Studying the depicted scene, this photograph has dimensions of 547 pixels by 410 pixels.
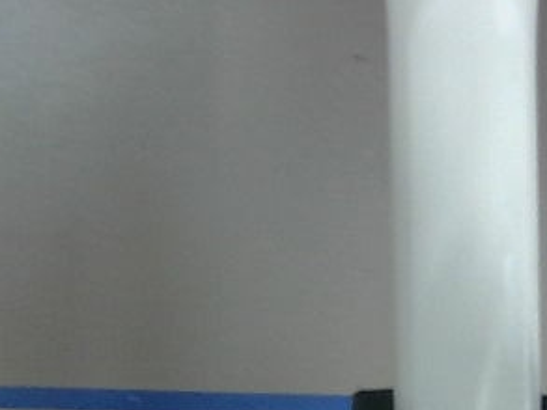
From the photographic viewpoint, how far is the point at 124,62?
27.8 cm

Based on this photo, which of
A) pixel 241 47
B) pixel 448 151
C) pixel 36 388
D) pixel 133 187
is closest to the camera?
pixel 448 151

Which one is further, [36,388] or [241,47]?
[36,388]

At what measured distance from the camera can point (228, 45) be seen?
27.1 cm

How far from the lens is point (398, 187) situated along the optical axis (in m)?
0.140

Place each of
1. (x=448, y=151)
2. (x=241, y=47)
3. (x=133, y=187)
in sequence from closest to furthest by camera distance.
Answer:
(x=448, y=151), (x=241, y=47), (x=133, y=187)

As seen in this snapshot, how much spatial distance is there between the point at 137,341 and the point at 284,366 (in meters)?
0.053

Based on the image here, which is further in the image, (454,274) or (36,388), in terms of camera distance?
(36,388)

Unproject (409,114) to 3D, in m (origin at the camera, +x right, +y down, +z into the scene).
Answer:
(0.021, -0.014, 0.137)

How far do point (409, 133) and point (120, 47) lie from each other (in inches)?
6.24

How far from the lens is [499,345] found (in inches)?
5.29

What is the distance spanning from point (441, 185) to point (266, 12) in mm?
145

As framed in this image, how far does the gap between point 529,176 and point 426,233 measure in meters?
0.019

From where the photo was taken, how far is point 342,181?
0.284m

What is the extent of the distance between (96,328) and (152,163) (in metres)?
0.068

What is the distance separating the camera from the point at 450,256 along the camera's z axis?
0.442ft

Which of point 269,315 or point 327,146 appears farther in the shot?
point 269,315

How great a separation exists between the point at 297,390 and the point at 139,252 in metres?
0.076

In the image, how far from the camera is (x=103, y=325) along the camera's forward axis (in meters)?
0.317

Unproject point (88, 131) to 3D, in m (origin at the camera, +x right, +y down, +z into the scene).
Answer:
(-0.057, -0.023, 0.288)

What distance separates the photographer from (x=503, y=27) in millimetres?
132

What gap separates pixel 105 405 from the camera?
33.0cm

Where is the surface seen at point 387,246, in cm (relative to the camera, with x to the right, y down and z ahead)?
(3.8, 1.4, 29.1)
